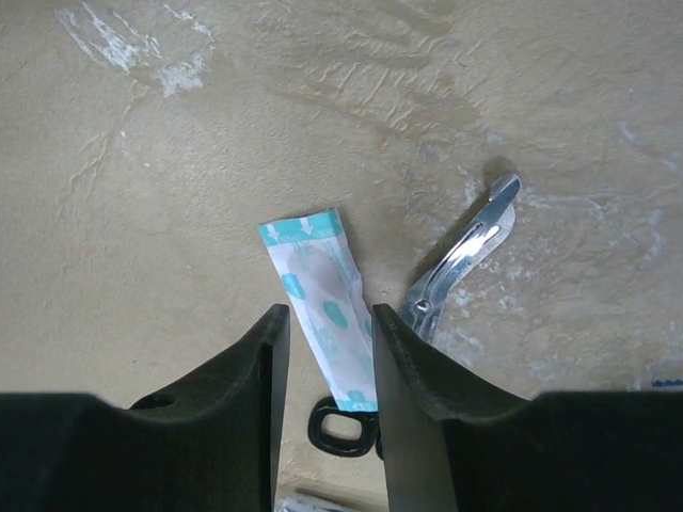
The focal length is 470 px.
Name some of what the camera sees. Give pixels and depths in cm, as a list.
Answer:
- sachet (314, 267): 16.4 cm

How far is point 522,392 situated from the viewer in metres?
0.190

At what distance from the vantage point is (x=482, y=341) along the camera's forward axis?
0.589ft

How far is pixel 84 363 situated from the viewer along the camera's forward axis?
0.678 feet

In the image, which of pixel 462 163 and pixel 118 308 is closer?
pixel 462 163

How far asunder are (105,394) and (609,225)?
8.76 inches

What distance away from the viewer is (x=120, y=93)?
14.6cm

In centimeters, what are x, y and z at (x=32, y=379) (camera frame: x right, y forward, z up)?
(-14.7, 21.5, -5.9)

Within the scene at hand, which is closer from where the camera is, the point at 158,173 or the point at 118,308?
the point at 158,173

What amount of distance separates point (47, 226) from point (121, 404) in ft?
0.310

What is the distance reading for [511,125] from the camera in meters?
0.140

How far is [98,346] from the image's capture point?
0.200 meters

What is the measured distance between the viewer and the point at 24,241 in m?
0.177

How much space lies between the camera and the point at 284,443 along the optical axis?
0.220m

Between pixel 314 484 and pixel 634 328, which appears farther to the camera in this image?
pixel 314 484

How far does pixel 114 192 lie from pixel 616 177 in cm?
16.7

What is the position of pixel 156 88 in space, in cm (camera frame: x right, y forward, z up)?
(-5.8, 14.4, 5.2)

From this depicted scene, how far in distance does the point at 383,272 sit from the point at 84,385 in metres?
0.153
